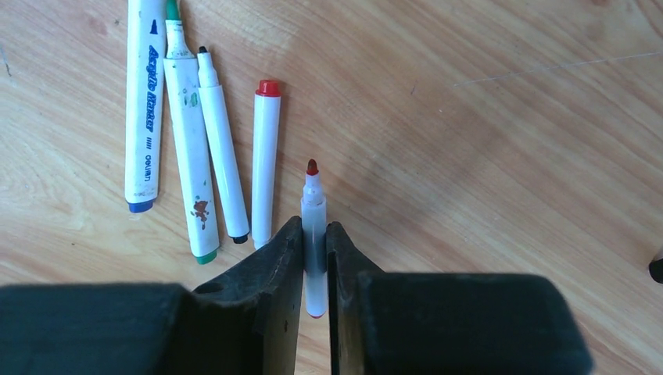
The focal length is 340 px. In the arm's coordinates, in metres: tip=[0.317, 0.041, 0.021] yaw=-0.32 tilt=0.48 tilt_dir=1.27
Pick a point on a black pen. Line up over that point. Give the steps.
Black pen: pixel (223, 148)
Where the gripper would land: (314, 226)
Error right in the image ≈ -0.036 m
Error up in the image ≈ 0.035 m
Image right, in the arm's axes = (cos(yaw), sin(yaw)) = (cos(-0.32), sin(-0.32)) = (0.949, -0.315)
Image up, in the arm's axes = (-sin(yaw), cos(yaw)) = (0.315, 0.949)
Move = error right * image right + error up * image up = -0.036 * (0.949, -0.315) + 0.035 * (0.315, 0.949) = (-0.023, 0.045) m
New position = tip + move = (0.317, 0.041) + (-0.023, 0.045) = (0.294, 0.086) m
Length of the move = sqrt((-0.023)^2 + 0.045^2) = 0.051 m
Lined up before the move (within 0.02 m)? 0.051 >= 0.02, so no
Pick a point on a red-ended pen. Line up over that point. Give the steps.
Red-ended pen: pixel (264, 164)
Where the gripper would land: (314, 226)
Error right in the image ≈ -0.020 m
Error up in the image ≈ 0.028 m
Image right, in the arm's axes = (cos(yaw), sin(yaw)) = (cos(-0.32), sin(-0.32)) = (0.949, -0.315)
Image up, in the arm's axes = (-sin(yaw), cos(yaw)) = (0.315, 0.949)
Move = error right * image right + error up * image up = -0.020 * (0.949, -0.315) + 0.028 * (0.315, 0.949) = (-0.010, 0.033) m
New position = tip + move = (0.317, 0.041) + (-0.010, 0.033) = (0.307, 0.074) m
Length of the move = sqrt((-0.010)^2 + 0.033^2) = 0.034 m
Lined up before the move (within 0.02 m)? 0.034 >= 0.02, so no
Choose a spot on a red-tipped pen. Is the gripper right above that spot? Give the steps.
Red-tipped pen: pixel (313, 207)
Where the gripper would land: (314, 226)
Error right in the image ≈ 0.001 m
Error up in the image ≈ 0.019 m
Image right, in the arm's axes = (cos(yaw), sin(yaw)) = (cos(-0.32), sin(-0.32)) = (0.949, -0.315)
Image up, in the arm's axes = (-sin(yaw), cos(yaw)) = (0.315, 0.949)
Move = error right * image right + error up * image up = 0.001 * (0.949, -0.315) + 0.019 * (0.315, 0.949) = (0.007, 0.018) m
New position = tip + move = (0.317, 0.041) + (0.007, 0.018) = (0.324, 0.059) m
Length of the move = sqrt(0.007^2 + 0.018^2) = 0.019 m
Lined up (within 0.02 m)? 0.019 < 0.02, so yes
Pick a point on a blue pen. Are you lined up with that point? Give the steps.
Blue pen: pixel (145, 101)
Where the gripper would land: (314, 226)
Error right in the image ≈ -0.063 m
Error up in the image ≈ 0.055 m
Image right, in the arm's axes = (cos(yaw), sin(yaw)) = (cos(-0.32), sin(-0.32)) = (0.949, -0.315)
Image up, in the arm's axes = (-sin(yaw), cos(yaw)) = (0.315, 0.949)
Move = error right * image right + error up * image up = -0.063 * (0.949, -0.315) + 0.055 * (0.315, 0.949) = (-0.042, 0.072) m
New position = tip + move = (0.317, 0.041) + (-0.042, 0.072) = (0.275, 0.113) m
Length of the move = sqrt((-0.042)^2 + 0.072^2) = 0.083 m
Lined up (within 0.02 m)? 0.083 >= 0.02, so no
